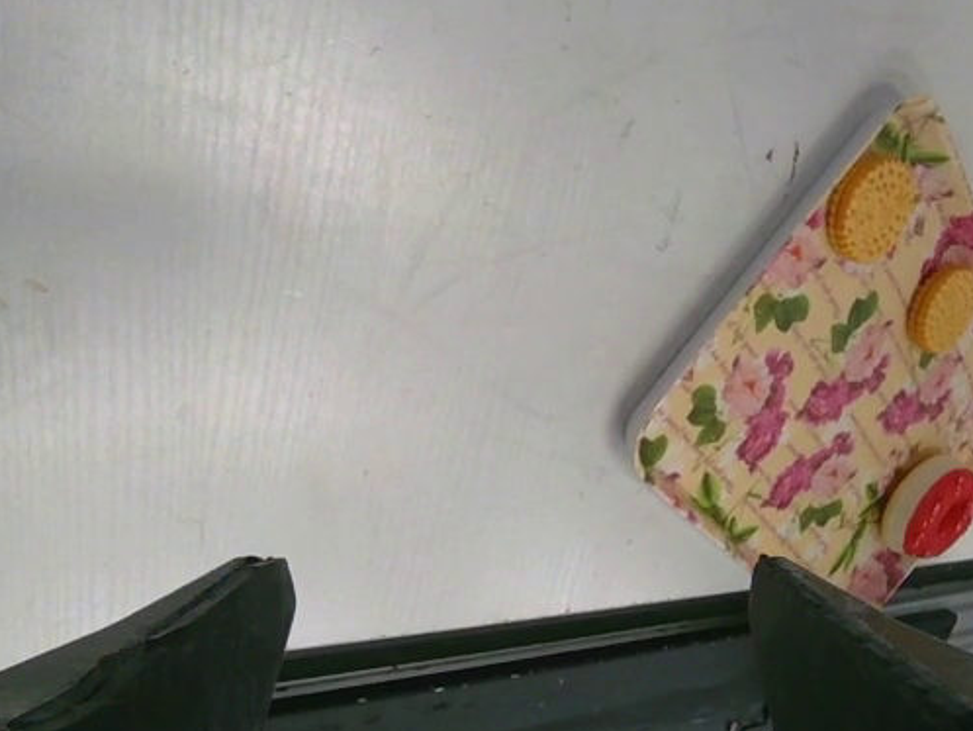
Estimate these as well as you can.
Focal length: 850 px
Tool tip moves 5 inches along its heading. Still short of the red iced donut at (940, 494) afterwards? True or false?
true

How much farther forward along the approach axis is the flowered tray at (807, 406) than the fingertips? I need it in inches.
9.2 inches

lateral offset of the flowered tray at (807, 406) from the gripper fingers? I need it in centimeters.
right 15.0 centimeters

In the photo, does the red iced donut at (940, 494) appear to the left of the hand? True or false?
false

